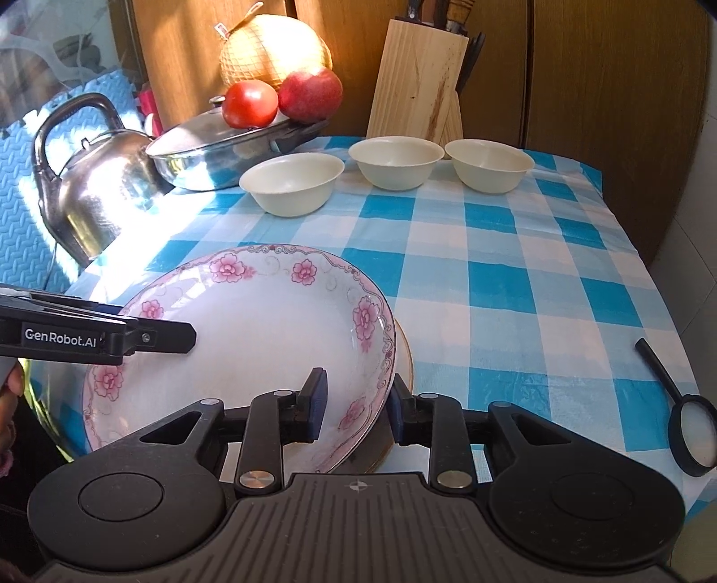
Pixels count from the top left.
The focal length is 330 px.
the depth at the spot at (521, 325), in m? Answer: ~0.228 m
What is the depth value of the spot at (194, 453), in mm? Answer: ~61 mm
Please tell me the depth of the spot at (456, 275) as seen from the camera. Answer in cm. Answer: ~27.3 cm
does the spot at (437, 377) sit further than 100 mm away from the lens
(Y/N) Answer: Y
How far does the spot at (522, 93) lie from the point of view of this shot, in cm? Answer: ~41.7 cm
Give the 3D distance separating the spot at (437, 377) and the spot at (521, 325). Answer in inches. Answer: ~3.2 in
